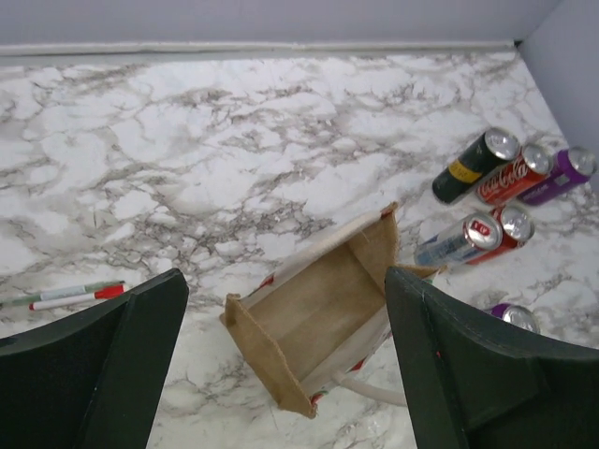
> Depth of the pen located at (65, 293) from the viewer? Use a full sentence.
The pen located at (65, 293) sits 448 mm from the camera.
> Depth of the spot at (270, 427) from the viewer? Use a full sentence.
The spot at (270, 427) sits 452 mm from the camera.
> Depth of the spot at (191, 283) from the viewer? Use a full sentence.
The spot at (191, 283) sits 490 mm from the camera.
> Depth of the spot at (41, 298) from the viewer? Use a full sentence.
The spot at (41, 298) sits 440 mm from the camera.
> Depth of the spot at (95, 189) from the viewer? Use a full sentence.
The spot at (95, 189) sits 504 mm from the camera.
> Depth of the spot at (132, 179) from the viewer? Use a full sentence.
The spot at (132, 179) sits 521 mm from the camera.
